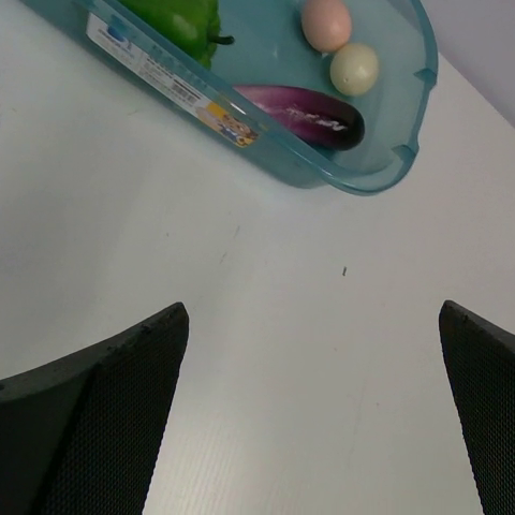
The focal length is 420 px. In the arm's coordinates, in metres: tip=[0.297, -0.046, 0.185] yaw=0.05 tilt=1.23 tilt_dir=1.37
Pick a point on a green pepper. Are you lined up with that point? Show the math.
Green pepper: pixel (190, 21)
Going straight down, the gripper lands at: (171, 336)
Gap right in the picture ≈ -0.023 m (measured in the arm's xy plane; from this camera angle, the point appears right of the landing spot)
Gap up in the picture ≈ 0.194 m
Picture right, in the arm's axes = (cos(yaw), sin(yaw)) = (cos(0.05), sin(0.05)) = (0.999, 0.050)
Picture up, in the arm's axes = (-sin(yaw), cos(yaw)) = (-0.050, 0.999)
Move = gap right × picture right + gap up × picture up = -0.023 × (0.999, 0.050) + 0.194 × (-0.050, 0.999) = (-0.033, 0.193) m
Goal = tip + move = (0.297, -0.046) + (-0.033, 0.193) = (0.264, 0.147) m
Distance to move = √((-0.033)² + 0.193²) = 0.196 m
Lined up (within 0.02 m)? 0.196 ≥ 0.02, so no
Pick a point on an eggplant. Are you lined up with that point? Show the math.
Eggplant: pixel (324, 120)
Going straight down, the gripper lands at: (171, 336)
Gap right in the picture ≈ 0.101 m
Gap up in the picture ≈ 0.180 m
Picture right, in the arm's axes = (cos(yaw), sin(yaw)) = (cos(0.05), sin(0.05)) = (0.999, 0.050)
Picture up, in the arm's axes = (-sin(yaw), cos(yaw)) = (-0.050, 0.999)
Move = gap right × picture right + gap up × picture up = 0.101 × (0.999, 0.050) + 0.180 × (-0.050, 0.999) = (0.092, 0.185) m
Goal = tip + move = (0.297, -0.046) + (0.092, 0.185) = (0.389, 0.139) m
Distance to move = √(0.092² + 0.185²) = 0.207 m
Lined up (within 0.02 m)? 0.207 ≥ 0.02, so no
